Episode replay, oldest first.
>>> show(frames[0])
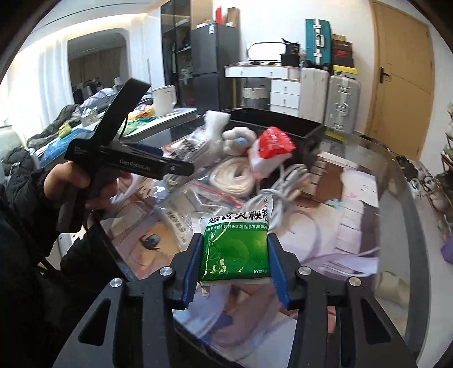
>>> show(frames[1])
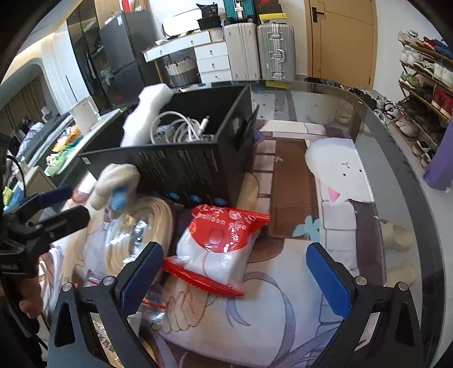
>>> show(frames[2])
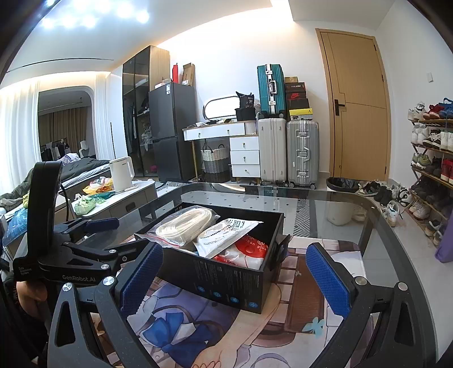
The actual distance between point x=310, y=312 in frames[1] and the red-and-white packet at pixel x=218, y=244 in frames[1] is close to 3.2 in.
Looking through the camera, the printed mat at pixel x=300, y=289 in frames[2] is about 7.5 in away.
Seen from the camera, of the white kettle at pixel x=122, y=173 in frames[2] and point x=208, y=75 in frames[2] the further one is point x=208, y=75 in frames[2].
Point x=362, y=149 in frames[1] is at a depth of 7.7 in.
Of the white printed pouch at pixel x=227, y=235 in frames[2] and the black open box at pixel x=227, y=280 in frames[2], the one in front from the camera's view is the black open box.
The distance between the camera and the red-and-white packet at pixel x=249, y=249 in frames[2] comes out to 7.7 in.
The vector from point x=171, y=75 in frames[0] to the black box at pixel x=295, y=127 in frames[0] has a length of 123.0 in.
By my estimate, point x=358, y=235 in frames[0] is 6.7 in from the camera.
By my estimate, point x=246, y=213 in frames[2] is 10.3 in from the camera.
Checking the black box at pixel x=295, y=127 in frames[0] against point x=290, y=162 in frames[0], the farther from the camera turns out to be the black box at pixel x=295, y=127 in frames[0].
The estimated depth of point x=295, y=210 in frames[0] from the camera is 8.2 in.
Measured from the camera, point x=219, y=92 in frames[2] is 86.5 in away.
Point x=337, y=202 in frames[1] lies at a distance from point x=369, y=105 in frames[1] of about 67.9 in.
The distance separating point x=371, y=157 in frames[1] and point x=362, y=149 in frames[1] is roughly 0.7 in.
